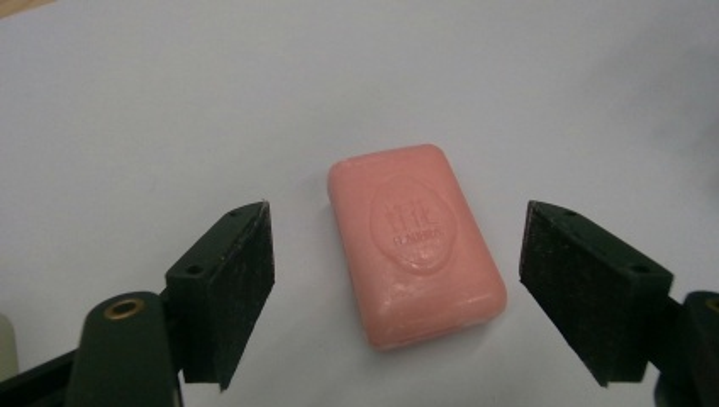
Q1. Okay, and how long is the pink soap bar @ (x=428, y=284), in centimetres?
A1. 7.4

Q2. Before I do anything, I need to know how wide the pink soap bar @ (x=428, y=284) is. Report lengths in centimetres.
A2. 5.0

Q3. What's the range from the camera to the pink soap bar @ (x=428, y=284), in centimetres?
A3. 12.7

